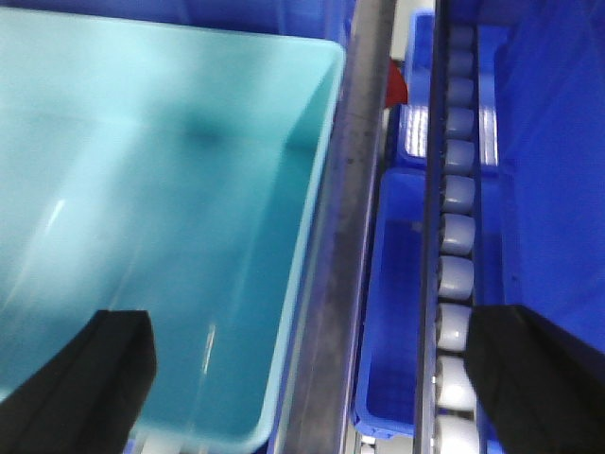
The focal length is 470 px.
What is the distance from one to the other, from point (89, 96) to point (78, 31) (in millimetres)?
60

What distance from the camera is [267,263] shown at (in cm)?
32.8

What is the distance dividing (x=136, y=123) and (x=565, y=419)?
1.214ft

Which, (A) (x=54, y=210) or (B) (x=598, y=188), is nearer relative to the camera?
(B) (x=598, y=188)

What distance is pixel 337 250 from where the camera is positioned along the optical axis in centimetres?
31.4

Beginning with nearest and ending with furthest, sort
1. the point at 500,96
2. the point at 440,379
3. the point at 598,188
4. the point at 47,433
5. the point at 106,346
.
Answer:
the point at 47,433, the point at 106,346, the point at 598,188, the point at 440,379, the point at 500,96

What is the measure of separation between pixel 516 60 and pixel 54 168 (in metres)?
0.392

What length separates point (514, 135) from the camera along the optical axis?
38.3 cm

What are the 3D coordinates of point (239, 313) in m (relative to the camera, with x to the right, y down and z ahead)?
(-0.041, 0.068, 0.311)

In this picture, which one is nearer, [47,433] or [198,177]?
[47,433]

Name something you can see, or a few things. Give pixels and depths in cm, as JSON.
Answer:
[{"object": "steel bar", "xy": [339, 236], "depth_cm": 31.9}]

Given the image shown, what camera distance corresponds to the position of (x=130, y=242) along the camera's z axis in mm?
335

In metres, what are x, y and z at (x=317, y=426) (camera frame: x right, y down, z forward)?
(0.009, 0.123, 0.270)

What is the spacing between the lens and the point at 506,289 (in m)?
0.343

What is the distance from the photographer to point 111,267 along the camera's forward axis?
0.327 m

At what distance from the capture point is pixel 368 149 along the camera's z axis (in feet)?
1.150

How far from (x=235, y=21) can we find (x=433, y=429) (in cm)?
29.9

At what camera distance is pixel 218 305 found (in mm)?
313
